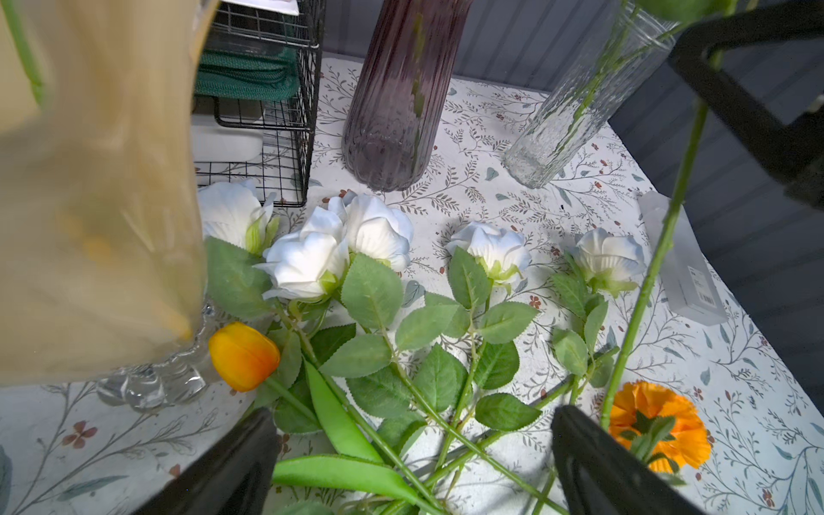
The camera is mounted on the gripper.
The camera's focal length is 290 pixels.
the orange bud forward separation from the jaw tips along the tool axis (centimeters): 7.9
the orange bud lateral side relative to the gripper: left
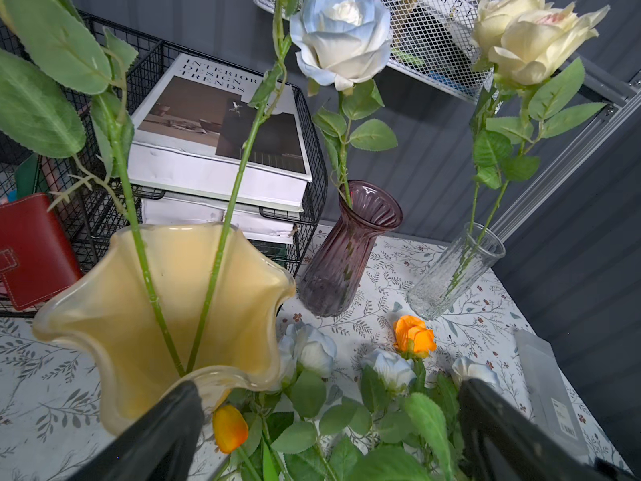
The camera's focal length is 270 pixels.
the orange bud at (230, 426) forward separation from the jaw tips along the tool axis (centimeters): 11.7
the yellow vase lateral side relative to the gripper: left
